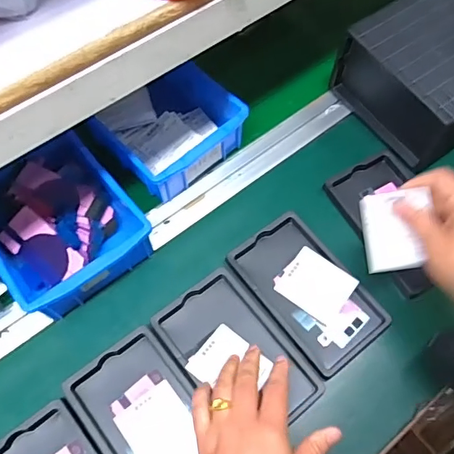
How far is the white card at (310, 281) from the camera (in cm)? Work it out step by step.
Opposite edges: (285, 266), (343, 307)
Physical size ≈ 7.5 cm
Size in pixels = √((343 - 285)² + (307 - 266)²) = 71 px
Focal length ≈ 470 px
Distance from the camera = focal length × physical size / size in pixels = 470 × 7.5 / 71 = 49.6 cm
